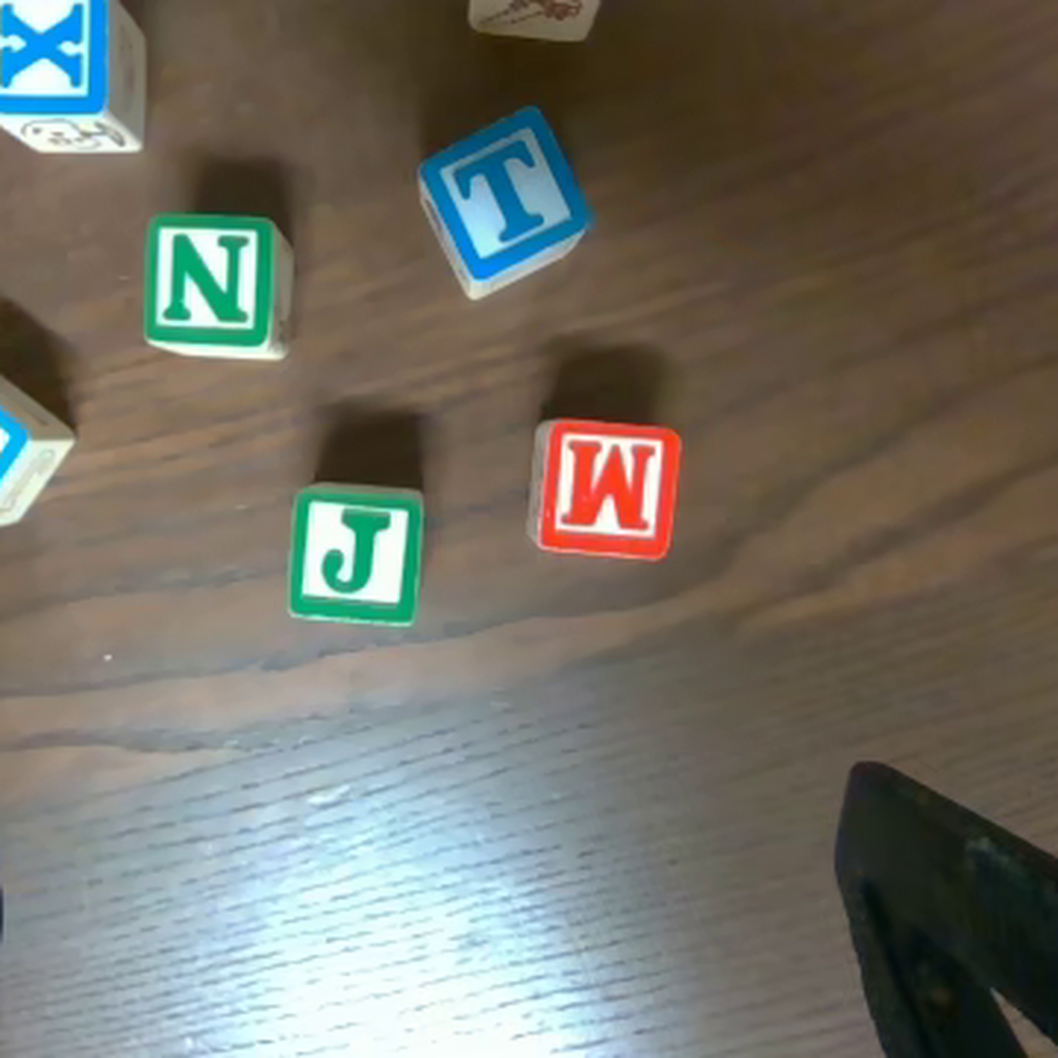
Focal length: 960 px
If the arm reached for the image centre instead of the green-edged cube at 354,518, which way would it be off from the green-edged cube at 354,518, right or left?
right
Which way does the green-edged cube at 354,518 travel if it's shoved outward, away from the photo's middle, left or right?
left
